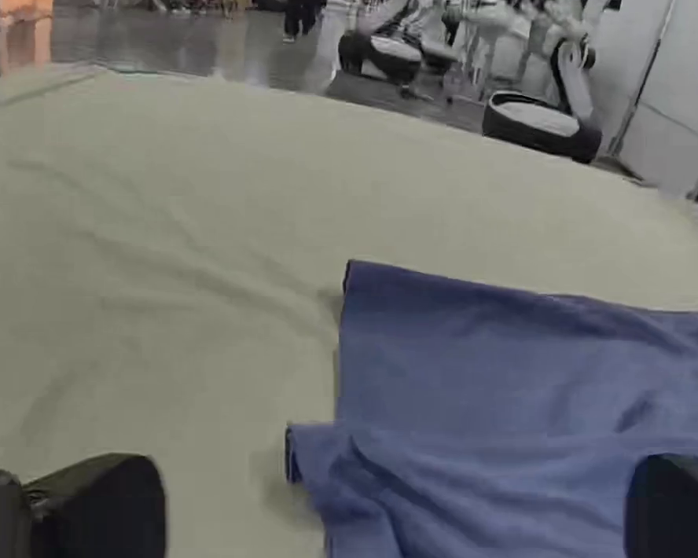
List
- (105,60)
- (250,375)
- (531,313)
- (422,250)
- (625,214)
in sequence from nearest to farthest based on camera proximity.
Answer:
(250,375)
(531,313)
(422,250)
(625,214)
(105,60)

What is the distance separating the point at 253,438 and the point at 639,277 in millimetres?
538

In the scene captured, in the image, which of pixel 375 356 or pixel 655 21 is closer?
pixel 375 356

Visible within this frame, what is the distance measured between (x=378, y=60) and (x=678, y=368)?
11.427 feet

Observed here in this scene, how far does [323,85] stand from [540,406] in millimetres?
3155

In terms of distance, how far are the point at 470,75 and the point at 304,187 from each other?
456.6 cm

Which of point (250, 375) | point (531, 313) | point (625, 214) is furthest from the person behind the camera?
point (625, 214)

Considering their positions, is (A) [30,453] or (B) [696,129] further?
(B) [696,129]

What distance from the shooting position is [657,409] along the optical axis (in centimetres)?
30.8

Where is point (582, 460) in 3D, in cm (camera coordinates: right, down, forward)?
(15.4, 12.5, 25.8)

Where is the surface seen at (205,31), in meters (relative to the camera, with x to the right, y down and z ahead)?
(-1.628, -2.647, 4.242)

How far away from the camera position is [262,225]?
436 mm

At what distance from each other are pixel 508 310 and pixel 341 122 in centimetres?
53.5

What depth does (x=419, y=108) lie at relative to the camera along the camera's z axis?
9.942ft

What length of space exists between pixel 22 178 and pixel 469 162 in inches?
27.09

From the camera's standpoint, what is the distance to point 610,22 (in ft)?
9.97

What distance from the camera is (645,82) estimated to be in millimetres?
2665

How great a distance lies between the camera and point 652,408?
30.9 cm

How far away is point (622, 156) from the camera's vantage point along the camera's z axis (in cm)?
295.0

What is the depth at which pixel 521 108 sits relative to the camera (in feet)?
7.53

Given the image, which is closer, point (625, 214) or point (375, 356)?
point (375, 356)

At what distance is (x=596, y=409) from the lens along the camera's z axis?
0.30m

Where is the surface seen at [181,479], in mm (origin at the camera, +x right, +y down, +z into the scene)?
(-89, 106, 213)
